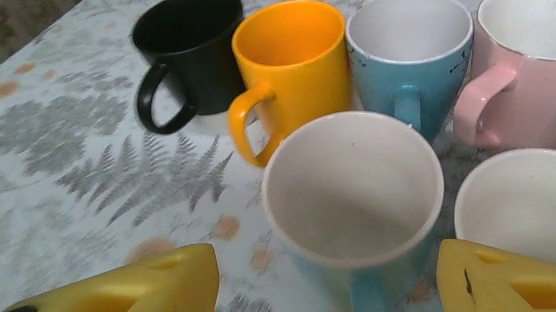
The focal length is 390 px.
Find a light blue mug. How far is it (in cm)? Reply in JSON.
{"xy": [410, 37], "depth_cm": 28.7}
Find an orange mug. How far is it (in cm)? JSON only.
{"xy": [290, 51], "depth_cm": 31.8}
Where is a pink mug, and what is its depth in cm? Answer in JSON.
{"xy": [552, 39], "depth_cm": 25.4}
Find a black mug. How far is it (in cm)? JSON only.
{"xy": [183, 34], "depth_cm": 33.7}
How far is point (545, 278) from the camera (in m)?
0.07
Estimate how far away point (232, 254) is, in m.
0.27
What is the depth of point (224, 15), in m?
0.33
